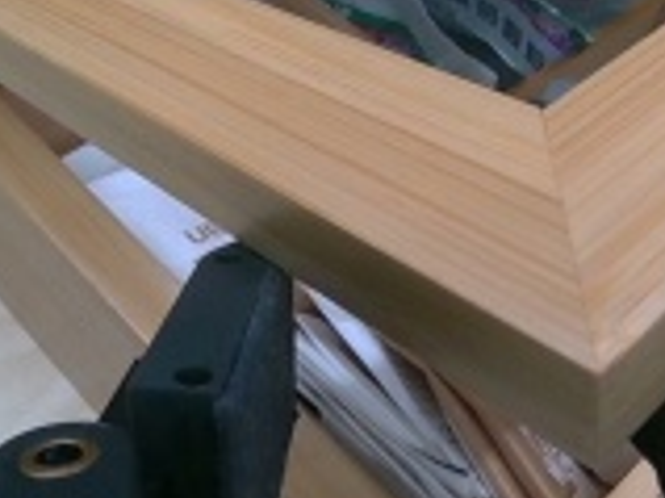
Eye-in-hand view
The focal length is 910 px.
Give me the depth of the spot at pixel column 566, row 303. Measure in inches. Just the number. 2.8
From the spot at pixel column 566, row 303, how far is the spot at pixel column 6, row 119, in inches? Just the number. 5.4
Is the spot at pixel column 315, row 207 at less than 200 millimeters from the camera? Yep
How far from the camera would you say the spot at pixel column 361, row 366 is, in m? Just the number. 0.164
